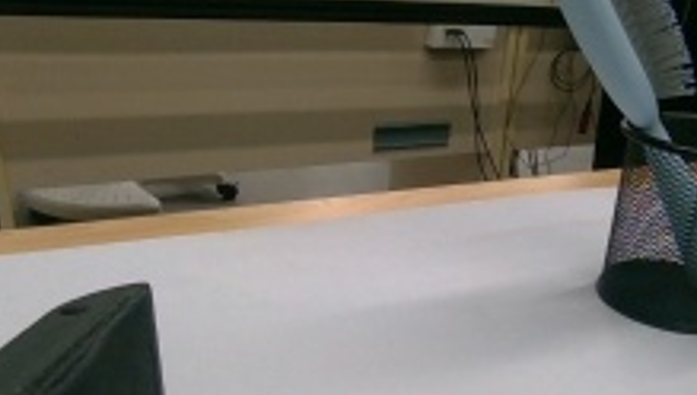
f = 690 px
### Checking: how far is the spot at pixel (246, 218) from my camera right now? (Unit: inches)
~20.9 inches.

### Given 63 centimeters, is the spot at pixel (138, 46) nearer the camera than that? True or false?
False.

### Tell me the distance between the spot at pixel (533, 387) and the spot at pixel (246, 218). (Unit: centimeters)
~29.3 centimeters.

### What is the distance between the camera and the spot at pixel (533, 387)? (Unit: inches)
~11.6 inches.

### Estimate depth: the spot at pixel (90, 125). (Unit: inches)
~56.1 inches.

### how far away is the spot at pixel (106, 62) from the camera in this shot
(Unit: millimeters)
~1393 millimeters.

